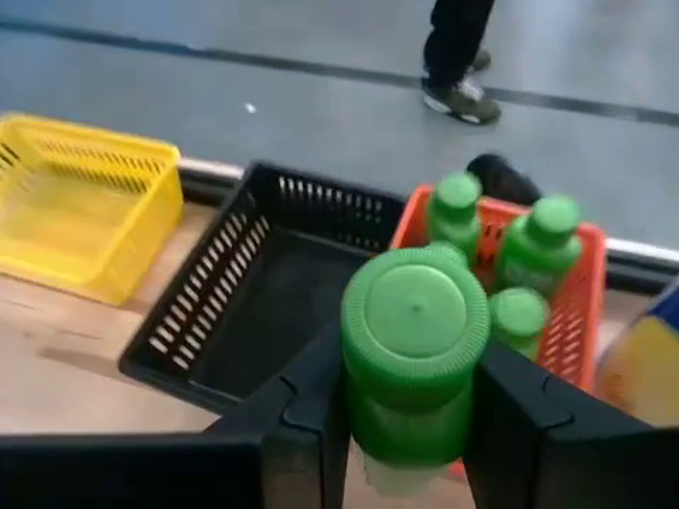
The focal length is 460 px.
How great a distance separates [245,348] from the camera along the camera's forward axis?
11.47 inches

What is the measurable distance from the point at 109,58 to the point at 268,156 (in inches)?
37.62

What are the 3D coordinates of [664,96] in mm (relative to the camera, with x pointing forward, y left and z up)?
(1608, -1191, 579)

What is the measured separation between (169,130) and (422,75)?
3.190ft

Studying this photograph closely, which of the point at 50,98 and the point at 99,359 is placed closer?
the point at 99,359

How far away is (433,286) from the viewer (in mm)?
73

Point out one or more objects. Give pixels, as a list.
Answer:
- small orange mesh bin (575, 306)
- black mesh bin (258, 289)

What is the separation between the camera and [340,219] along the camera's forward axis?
1.029ft

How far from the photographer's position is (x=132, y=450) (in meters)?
0.035

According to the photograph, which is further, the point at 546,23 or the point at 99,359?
the point at 546,23

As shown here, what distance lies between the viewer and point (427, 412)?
7.5cm

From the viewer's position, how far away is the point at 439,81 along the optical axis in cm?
163.6

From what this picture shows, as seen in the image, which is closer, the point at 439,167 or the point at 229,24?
the point at 439,167

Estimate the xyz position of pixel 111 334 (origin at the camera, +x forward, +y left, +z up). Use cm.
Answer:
(30.7, 15.1, -5.3)

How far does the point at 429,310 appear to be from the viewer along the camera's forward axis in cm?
7.1

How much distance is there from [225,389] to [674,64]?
215.0cm

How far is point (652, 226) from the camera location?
4.279ft

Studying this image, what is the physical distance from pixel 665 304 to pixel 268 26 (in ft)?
7.044
